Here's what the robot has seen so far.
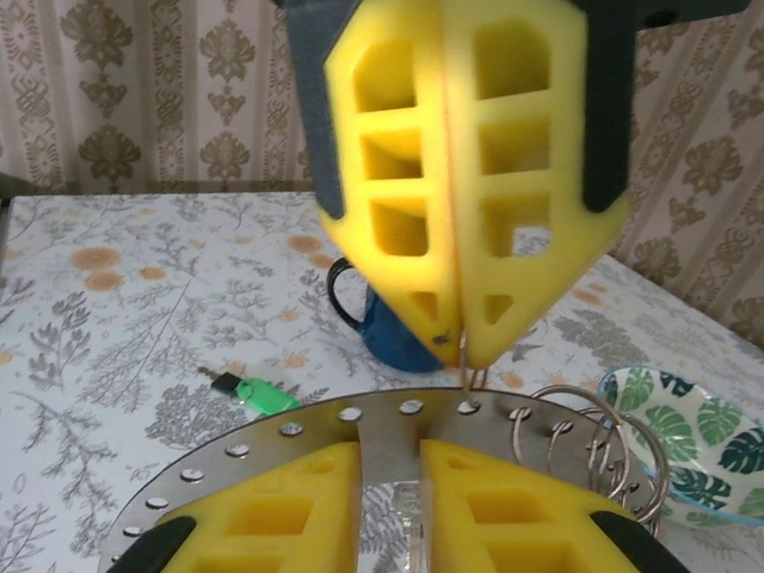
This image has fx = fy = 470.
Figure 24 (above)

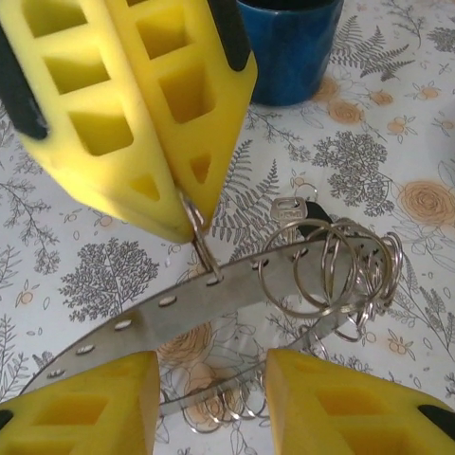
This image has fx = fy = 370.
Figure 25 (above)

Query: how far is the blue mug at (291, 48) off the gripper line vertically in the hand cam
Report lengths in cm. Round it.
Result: 8 centimeters up.
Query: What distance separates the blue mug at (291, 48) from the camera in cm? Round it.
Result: 27 centimeters.
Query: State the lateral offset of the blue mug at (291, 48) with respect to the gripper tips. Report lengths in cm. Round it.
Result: 6 centimeters right.
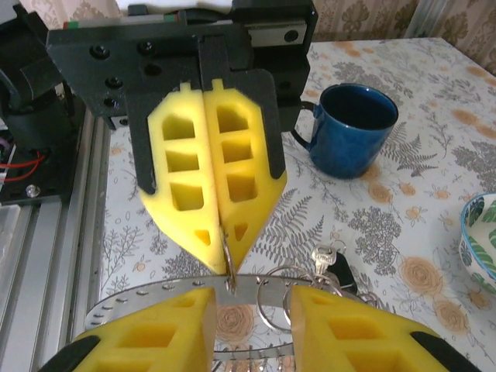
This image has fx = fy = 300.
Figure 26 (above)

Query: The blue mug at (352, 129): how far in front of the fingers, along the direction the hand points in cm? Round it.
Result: 24 centimeters.
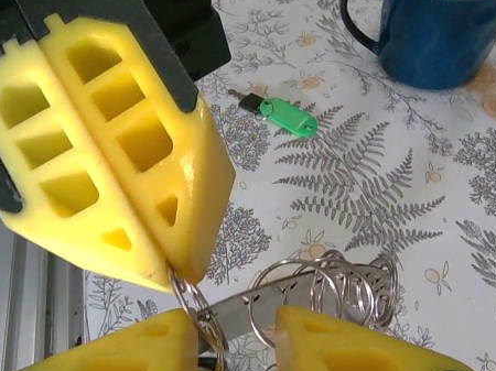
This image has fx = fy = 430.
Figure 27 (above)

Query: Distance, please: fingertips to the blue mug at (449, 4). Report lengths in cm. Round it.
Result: 27 centimeters.
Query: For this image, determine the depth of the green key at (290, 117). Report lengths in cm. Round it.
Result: 33 centimeters.
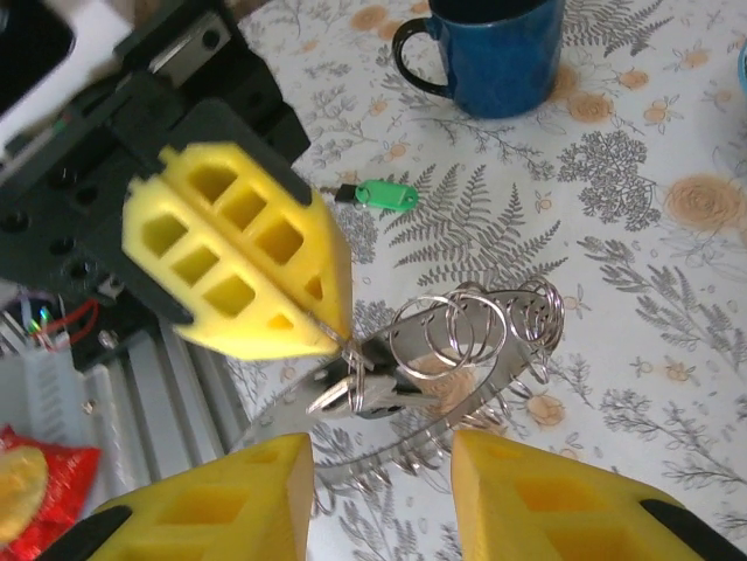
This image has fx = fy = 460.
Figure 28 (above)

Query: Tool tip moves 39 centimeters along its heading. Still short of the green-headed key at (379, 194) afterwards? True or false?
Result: False.
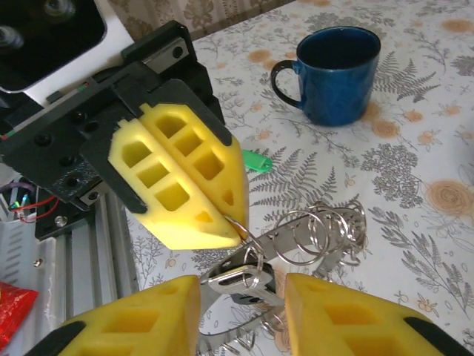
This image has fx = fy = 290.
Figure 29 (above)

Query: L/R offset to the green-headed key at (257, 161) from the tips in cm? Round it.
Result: 2 centimeters right.
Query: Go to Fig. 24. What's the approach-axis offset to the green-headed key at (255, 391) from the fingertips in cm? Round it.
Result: 19 centimeters.
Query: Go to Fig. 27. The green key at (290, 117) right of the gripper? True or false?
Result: True.
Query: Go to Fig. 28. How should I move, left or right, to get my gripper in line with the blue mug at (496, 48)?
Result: Right.
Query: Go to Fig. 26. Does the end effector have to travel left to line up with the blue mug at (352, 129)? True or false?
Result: False.
